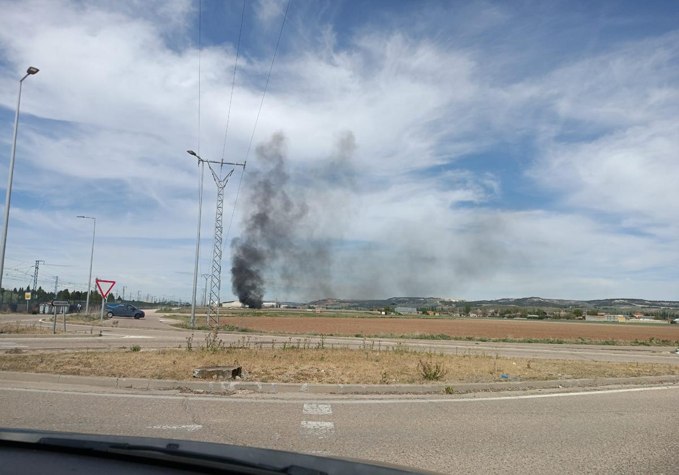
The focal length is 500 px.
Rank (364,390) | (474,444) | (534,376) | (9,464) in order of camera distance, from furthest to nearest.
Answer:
(534,376), (364,390), (474,444), (9,464)

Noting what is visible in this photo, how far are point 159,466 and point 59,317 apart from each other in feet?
145

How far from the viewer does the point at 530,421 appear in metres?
7.39

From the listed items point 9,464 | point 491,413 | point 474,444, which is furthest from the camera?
point 491,413

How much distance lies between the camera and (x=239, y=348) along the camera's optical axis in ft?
48.2

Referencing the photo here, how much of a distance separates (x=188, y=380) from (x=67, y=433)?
642 cm

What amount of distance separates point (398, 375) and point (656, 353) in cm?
1975

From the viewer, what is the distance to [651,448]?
20.0ft

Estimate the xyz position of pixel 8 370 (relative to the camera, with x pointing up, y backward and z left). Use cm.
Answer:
(-266, -998, 661)

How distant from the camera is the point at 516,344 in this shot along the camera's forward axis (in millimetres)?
29766

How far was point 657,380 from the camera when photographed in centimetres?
1252

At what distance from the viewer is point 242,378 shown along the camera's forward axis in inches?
390

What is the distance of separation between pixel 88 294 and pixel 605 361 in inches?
1757

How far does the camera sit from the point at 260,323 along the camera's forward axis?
166 feet

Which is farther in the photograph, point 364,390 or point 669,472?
point 364,390

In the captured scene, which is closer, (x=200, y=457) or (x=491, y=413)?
(x=200, y=457)

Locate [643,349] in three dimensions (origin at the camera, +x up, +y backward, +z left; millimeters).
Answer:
(-6259, -27844, -16918)

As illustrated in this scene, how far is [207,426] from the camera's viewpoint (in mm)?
6492

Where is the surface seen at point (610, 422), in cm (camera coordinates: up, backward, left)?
(-277, -748, -406)

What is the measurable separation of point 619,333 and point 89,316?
56218 mm

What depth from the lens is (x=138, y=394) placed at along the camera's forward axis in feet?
28.2

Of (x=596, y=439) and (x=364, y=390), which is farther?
(x=364, y=390)

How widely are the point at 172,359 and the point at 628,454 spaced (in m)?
9.62
